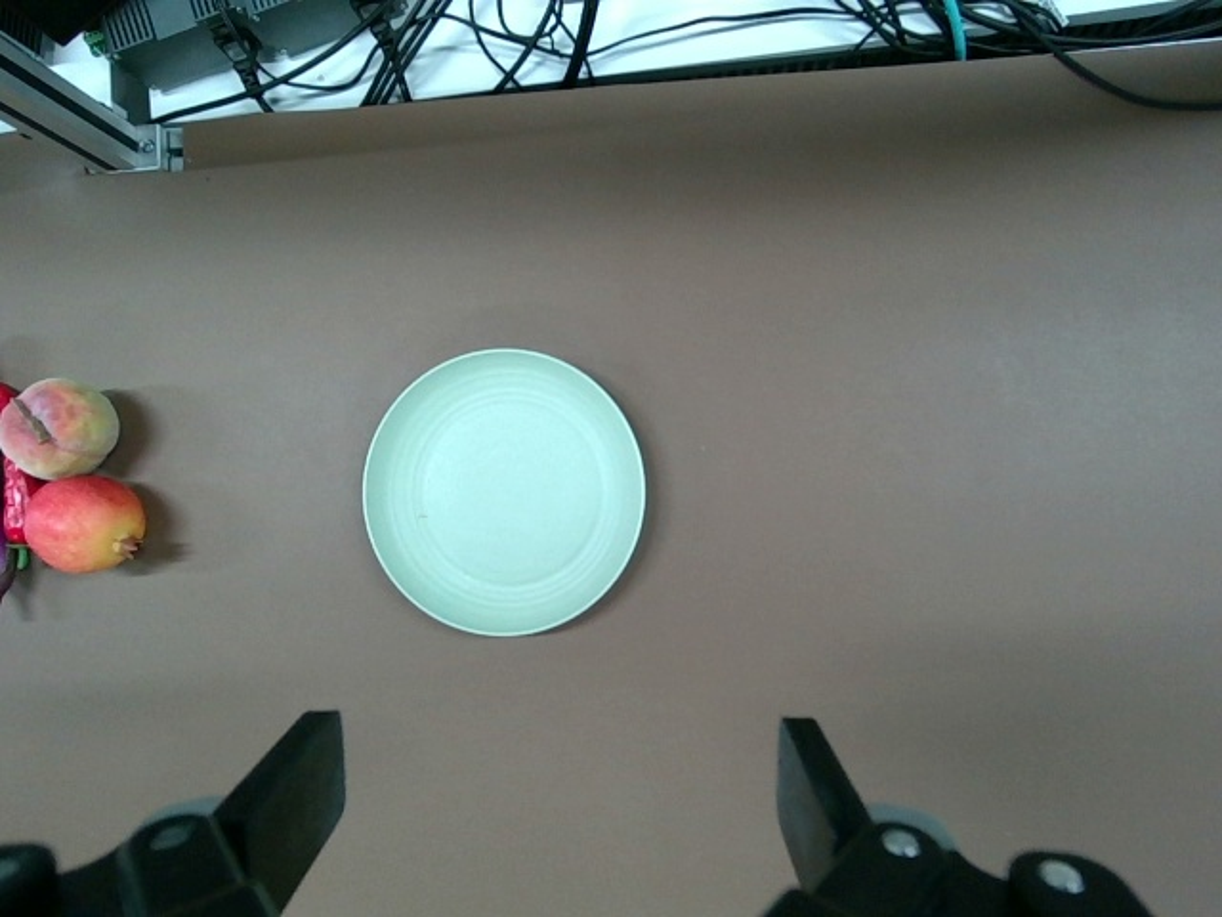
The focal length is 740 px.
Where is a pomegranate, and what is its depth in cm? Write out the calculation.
Location: (83, 520)
Edges: (84, 476), (84, 572)
Apparent span = 572 - 476 = 96 px
True span ≈ 7.5 cm
Distance = focal length · true span / apparent span = 740 · 7.5 / 96 = 57.8 cm
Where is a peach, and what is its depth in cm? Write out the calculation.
Location: (62, 425)
Edges: (60, 379), (60, 476)
Apparent span = 476 - 379 = 97 px
True span ≈ 7.7 cm
Distance = focal length · true span / apparent span = 740 · 7.7 / 97 = 58.7 cm
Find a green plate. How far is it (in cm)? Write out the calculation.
Location: (503, 467)
Edges: (504, 350), (504, 635)
Apparent span = 635 - 350 = 285 px
True span ≈ 22.8 cm
Distance = focal length · true span / apparent span = 740 · 22.8 / 285 = 59.2 cm
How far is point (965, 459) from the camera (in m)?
0.58
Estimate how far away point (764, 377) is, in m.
0.59
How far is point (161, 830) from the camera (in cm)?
10.6
